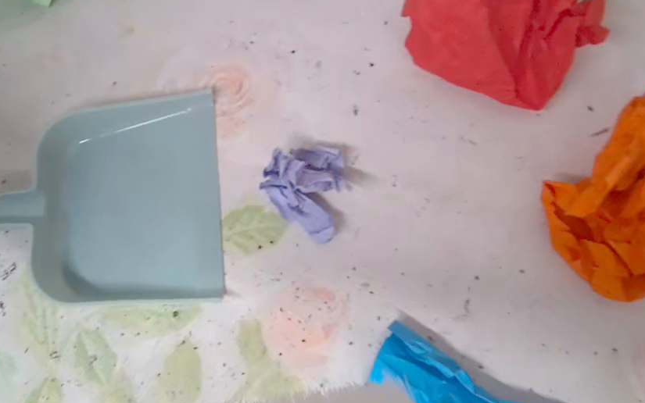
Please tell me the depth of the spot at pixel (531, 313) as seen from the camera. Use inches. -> 11.1 inches.
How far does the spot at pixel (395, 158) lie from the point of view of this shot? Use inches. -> 12.5 inches.
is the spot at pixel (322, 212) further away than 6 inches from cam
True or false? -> True.
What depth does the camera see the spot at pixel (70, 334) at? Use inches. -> 11.8 inches.
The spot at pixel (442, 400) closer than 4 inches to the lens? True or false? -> False.
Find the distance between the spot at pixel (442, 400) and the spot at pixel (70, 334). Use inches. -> 8.5 inches.
